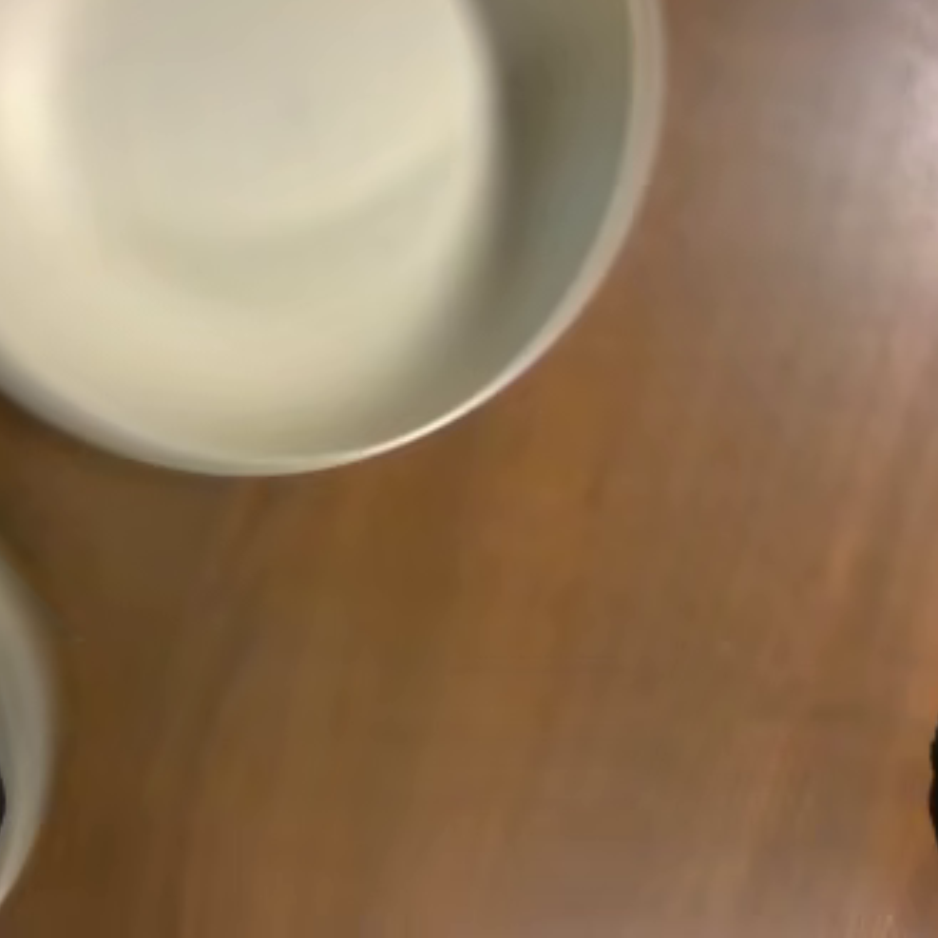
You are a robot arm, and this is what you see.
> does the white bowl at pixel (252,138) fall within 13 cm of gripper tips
No
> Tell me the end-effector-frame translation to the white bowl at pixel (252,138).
Left: 6.0 cm, then up: 3.3 cm, then forward: 22.1 cm
